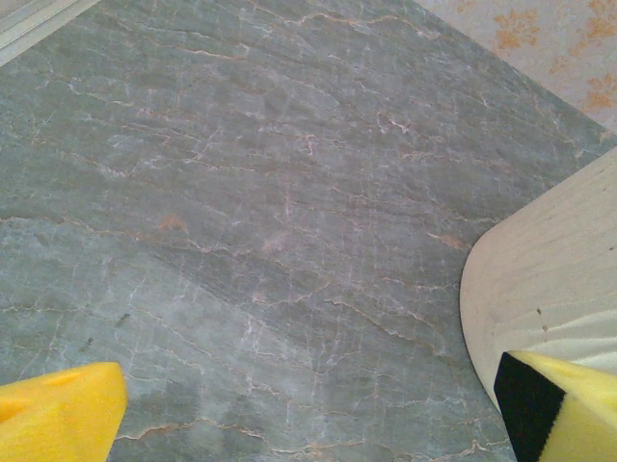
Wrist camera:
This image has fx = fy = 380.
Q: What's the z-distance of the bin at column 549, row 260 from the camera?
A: 23.7 cm.
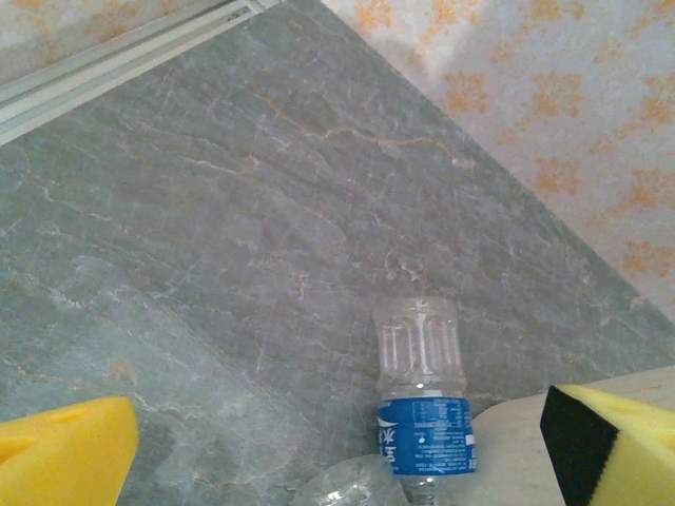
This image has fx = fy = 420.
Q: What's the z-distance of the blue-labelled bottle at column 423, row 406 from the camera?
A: 26.9 cm.
